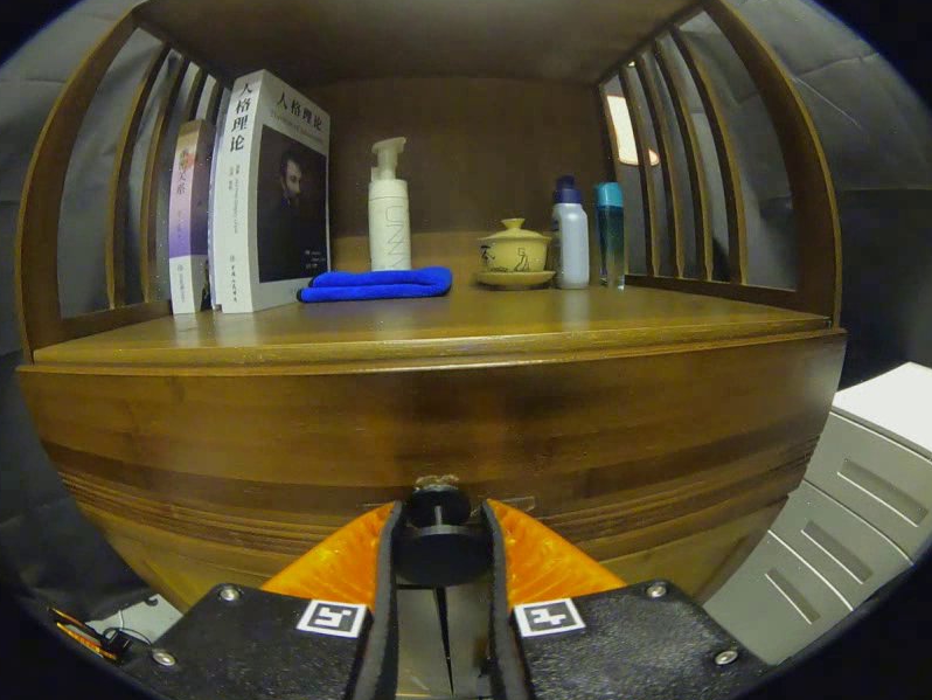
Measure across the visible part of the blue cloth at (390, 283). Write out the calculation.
Real size ≈ 14.1 cm
Opposite edges: (304, 287), (451, 281)
Size in the image = sqrt((451 - 304)^2 + (287 - 281)^2) = 147 px
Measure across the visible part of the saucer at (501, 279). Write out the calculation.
Real size ≈ 7.7 cm
Opposite edges: (477, 280), (550, 278)
Size in the image = sqrt((550 - 477)^2 + (280 - 278)^2) = 73 px
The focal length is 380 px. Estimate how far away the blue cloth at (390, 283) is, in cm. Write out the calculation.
Depth = focal length * real size / size in the image = 380 * 14.1 / 147 = 36.4 cm
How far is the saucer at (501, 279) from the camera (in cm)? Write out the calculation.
Depth = focal length * real size / size in the image = 380 * 7.7 / 73 = 40.1 cm
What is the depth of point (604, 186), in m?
0.376
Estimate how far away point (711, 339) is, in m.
0.151
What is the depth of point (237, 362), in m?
0.148
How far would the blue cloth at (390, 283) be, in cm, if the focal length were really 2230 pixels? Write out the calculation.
Depth = focal length * real size / size in the image = 2230 * 14.1 / 147 = 213.9 cm
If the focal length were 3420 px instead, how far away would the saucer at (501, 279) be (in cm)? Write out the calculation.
Depth = focal length * real size / size in the image = 3420 * 7.7 / 73 = 360.7 cm
